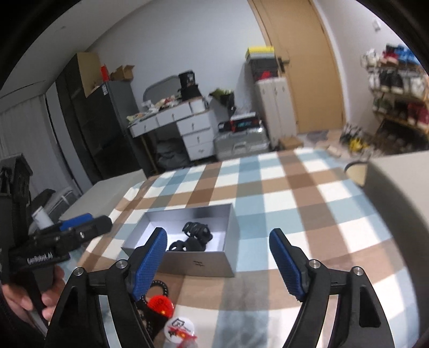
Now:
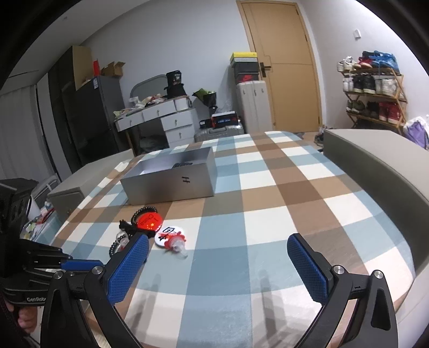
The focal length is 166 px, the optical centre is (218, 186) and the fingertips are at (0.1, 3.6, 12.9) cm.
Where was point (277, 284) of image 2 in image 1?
out of view
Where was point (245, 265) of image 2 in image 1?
out of view
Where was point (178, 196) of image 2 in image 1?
[191, 273]
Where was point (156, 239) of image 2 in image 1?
[166, 333]
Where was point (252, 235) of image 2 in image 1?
[276, 334]
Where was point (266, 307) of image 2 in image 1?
out of view
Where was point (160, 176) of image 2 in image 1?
[167, 254]
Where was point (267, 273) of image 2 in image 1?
out of view
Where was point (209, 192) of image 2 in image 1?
[228, 273]
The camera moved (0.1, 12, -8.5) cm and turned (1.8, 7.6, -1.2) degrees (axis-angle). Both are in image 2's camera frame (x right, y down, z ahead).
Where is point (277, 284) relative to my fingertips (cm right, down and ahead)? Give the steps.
Match in image 1: out of view, so can't triangulate
Estimated depth ≈ 13.2 cm
Right of the camera ≈ 5.7 cm
Down from the camera ≈ 9.5 cm
From the fingertips = (right, down, depth) - fingertips = (5.7, 9.5, 13.2) - (0.1, 3.6, 12.9) = (5.6, 5.9, 0.3) cm
Would closing now pinch that exact spot? no
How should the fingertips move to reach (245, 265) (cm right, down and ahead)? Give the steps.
Match in image 1: out of view, so can't triangulate
Estimated depth ≈ 16.1 cm
Right of the camera ≈ 2.9 cm
Down from the camera ≈ 8.5 cm
From the fingertips = (right, down, depth) - fingertips = (2.9, 8.5, 16.1) - (0.1, 3.6, 12.9) = (2.8, 4.9, 3.2) cm
Would closing now pinch that exact spot? no
